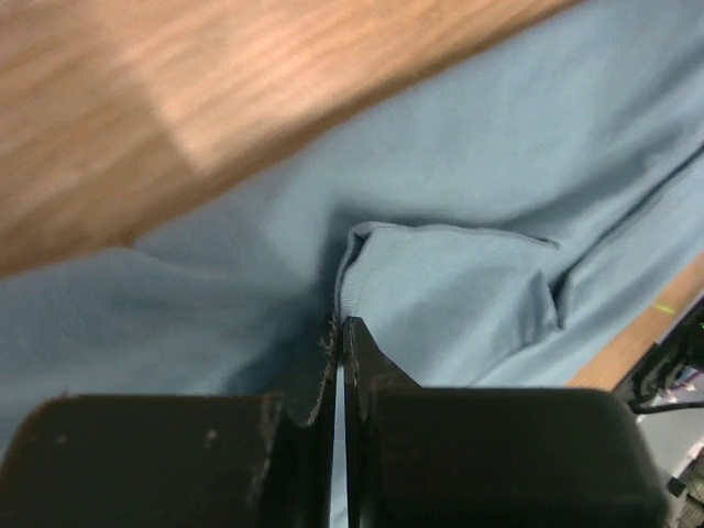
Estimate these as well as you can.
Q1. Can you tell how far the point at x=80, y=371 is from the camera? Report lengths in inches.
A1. 4.9in

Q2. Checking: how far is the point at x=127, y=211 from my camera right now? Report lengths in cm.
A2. 12.2cm

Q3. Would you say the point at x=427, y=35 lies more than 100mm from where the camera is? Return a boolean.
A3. true

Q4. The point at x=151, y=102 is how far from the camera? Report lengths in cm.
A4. 11.5cm

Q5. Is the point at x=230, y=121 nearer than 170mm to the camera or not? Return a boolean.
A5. true

